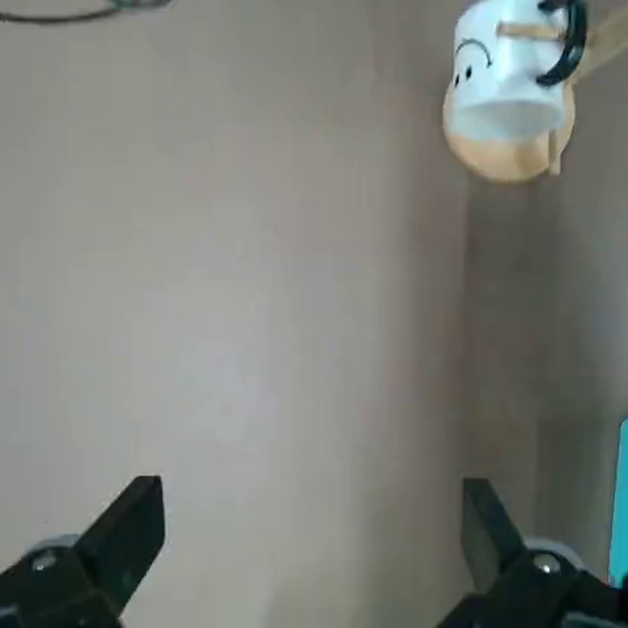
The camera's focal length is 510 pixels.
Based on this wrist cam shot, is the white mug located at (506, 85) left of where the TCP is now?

no

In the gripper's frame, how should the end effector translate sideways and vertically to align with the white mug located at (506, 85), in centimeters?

right by 13 cm, up by 20 cm

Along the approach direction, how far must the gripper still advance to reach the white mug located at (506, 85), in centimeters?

25 cm

